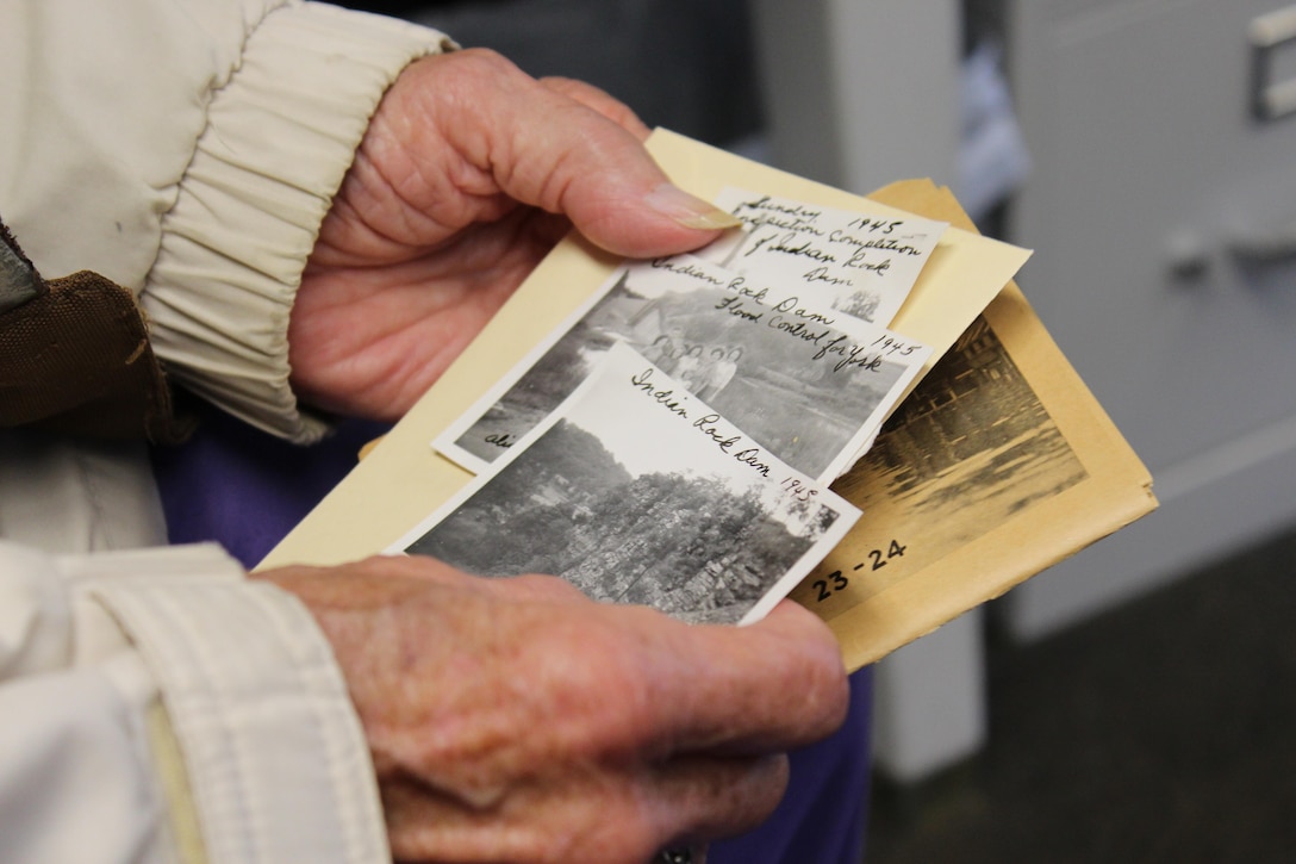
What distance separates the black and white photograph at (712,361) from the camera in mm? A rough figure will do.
about 317mm
